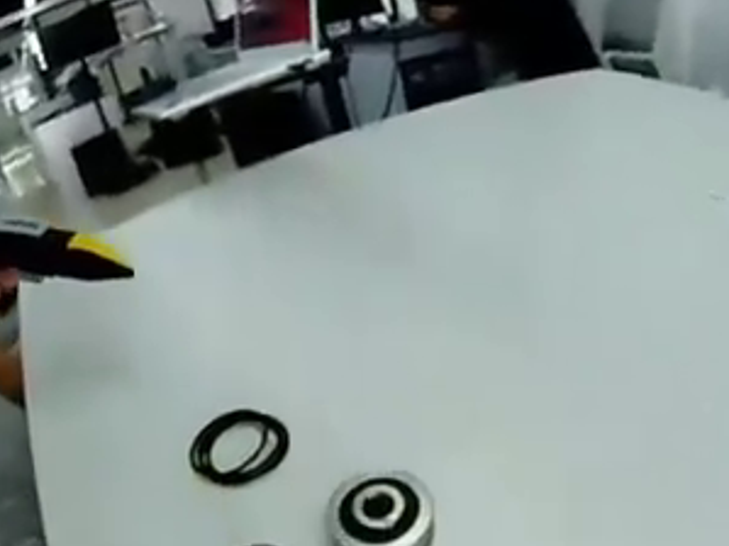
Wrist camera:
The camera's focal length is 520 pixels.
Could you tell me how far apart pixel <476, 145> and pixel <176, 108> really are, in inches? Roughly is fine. It comes to 15 in.
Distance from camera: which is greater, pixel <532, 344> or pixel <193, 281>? I'd go with pixel <193, 281>.
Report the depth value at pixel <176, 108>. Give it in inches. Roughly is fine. Its depth is about 25 in.
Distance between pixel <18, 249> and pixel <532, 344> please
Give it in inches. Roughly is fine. Looks like 12 in.
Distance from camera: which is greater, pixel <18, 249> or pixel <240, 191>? Pixel <240, 191> is the farther one.
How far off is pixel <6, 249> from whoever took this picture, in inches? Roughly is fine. I'd say 10 in.
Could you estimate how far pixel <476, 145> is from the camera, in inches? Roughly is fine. The camera is 22 in from pixel <476, 145>.
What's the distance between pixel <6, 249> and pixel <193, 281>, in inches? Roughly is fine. The distance is about 6 in.
